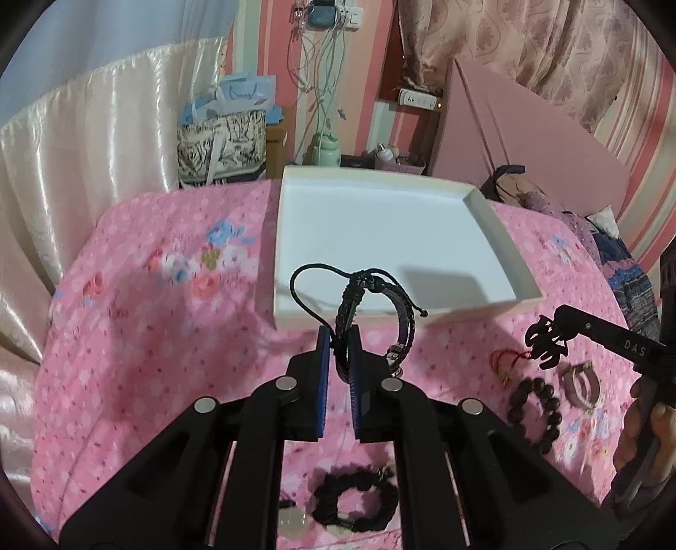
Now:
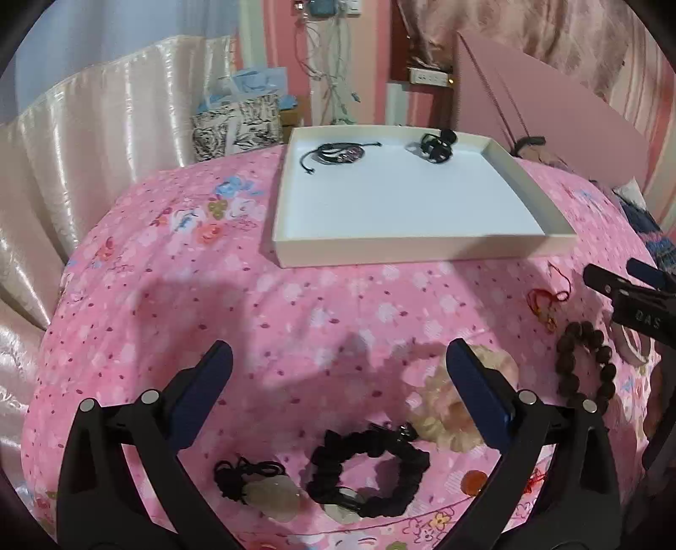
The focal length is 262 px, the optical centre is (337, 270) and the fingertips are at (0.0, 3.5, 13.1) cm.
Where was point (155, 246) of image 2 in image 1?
[150, 293]
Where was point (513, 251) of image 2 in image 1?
[482, 314]
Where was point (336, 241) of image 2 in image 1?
[330, 315]
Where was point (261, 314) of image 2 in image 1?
[262, 375]
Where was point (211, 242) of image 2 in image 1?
[206, 295]
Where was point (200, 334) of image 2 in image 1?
[209, 393]
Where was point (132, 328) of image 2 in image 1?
[140, 384]
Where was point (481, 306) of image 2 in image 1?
[448, 367]
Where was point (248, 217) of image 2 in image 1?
[242, 271]
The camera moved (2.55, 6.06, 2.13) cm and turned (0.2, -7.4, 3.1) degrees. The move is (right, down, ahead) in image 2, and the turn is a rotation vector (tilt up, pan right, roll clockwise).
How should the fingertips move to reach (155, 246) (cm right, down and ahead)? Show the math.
Same point in image 1: (150, 293)
Lens distortion: too large to triangulate
Estimated depth ≈ 22.6 cm
Right of the camera ≈ -19.1 cm
Down from the camera ≈ -2.5 cm
From the fingertips = (right, down, depth) - fingertips = (-19.1, -2.5, 22.6) - (0.0, 3.5, 13.1) = (-19.1, -6.0, 9.5) cm
If I closed now, would that point be between the fingertips? no
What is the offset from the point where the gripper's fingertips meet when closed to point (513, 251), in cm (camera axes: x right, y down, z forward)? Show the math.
Same point in image 1: (482, 314)
Lens distortion: too large to triangulate
Estimated depth ≈ 21.7 cm
Right of the camera ≈ 17.4 cm
Down from the camera ≈ -1.8 cm
From the fingertips = (right, down, depth) - fingertips = (17.4, -1.8, 21.7) - (0.0, 3.5, 13.1) = (17.4, -5.3, 8.6) cm
If I closed now, would that point be between the fingertips? no
